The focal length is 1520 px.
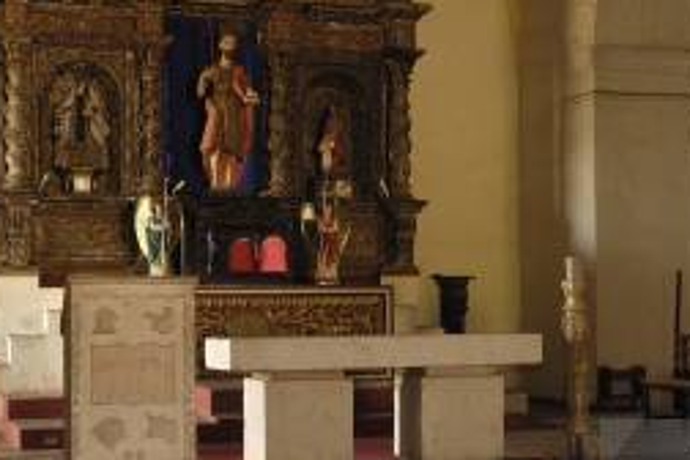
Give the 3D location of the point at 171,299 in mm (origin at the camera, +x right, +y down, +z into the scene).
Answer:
(-798, 323, 7041)

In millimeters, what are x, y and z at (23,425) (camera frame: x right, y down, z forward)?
(-2411, 1474, 11510)

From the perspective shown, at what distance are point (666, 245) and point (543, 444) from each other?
3.12 meters

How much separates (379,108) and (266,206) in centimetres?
142

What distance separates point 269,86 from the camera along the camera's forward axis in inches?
549

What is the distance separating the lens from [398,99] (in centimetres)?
1415

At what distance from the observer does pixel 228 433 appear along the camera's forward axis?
1150 cm

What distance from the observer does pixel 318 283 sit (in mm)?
13182

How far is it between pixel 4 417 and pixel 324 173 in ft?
12.3

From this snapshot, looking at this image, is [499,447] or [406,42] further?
[406,42]

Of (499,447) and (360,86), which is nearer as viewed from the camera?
(499,447)

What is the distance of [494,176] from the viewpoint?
14840mm

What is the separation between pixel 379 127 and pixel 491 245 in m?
1.68

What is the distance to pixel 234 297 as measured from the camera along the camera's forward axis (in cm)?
1259

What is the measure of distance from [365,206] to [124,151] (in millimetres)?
2221

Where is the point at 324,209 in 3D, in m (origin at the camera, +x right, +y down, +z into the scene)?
(-0.18, -0.18, 13.53)

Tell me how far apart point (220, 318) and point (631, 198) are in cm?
375

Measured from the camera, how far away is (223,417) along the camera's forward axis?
11552 mm

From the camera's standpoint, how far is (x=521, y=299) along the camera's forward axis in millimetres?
14636

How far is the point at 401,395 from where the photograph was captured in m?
10.1
